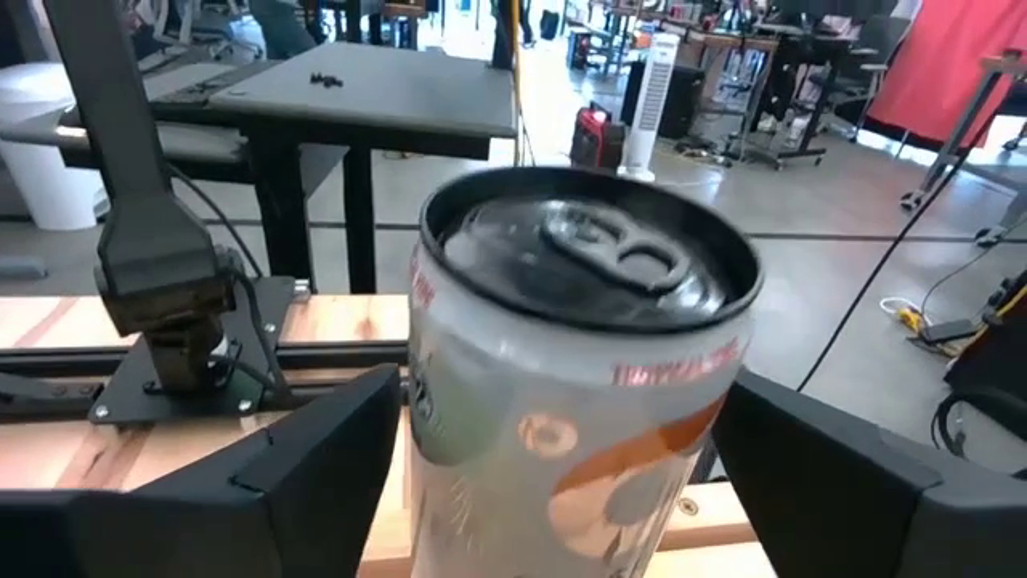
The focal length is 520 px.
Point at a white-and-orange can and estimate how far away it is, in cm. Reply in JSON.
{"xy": [580, 370], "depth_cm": 6.7}
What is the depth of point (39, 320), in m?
0.52
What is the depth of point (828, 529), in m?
0.07
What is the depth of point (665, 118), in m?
4.47
